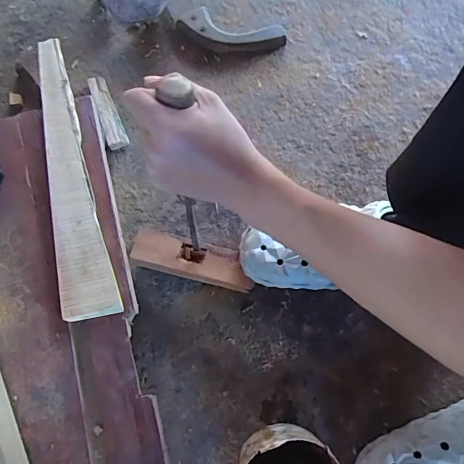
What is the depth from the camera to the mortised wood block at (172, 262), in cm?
53.3
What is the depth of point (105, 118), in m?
0.60
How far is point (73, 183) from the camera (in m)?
0.47
